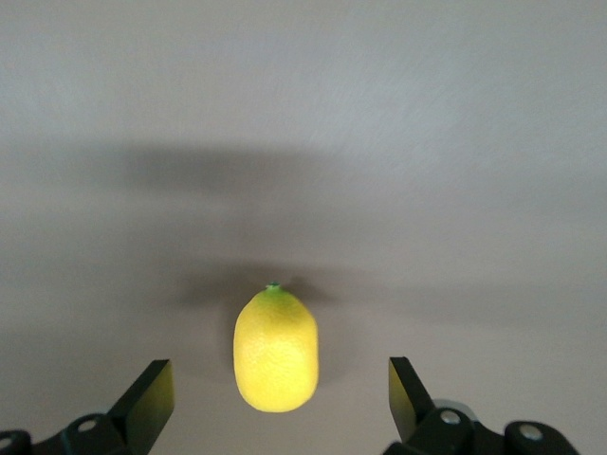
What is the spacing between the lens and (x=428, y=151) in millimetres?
253

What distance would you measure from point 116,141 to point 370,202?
0.182m

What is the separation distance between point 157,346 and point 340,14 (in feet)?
0.900

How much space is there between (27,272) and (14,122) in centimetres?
10.9

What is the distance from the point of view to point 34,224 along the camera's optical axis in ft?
0.870

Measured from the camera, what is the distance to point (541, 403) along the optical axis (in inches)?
11.86

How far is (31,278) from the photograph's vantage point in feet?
0.903

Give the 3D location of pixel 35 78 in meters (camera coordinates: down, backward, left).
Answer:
(-0.100, -0.241, 0.179)

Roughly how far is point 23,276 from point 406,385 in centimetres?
29.1

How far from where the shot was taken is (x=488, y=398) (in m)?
0.300

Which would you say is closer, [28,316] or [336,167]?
[336,167]

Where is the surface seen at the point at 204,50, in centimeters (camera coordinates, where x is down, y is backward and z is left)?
(-11.6, -23.7, 6.6)

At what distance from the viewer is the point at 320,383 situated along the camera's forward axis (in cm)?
29.6

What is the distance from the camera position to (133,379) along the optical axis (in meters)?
0.296

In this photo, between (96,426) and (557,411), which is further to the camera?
(557,411)

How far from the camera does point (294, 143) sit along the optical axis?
0.252 metres

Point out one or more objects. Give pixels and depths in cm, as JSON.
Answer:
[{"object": "lemon", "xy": [277, 349], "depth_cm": 22.2}]

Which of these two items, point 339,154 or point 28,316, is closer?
point 339,154
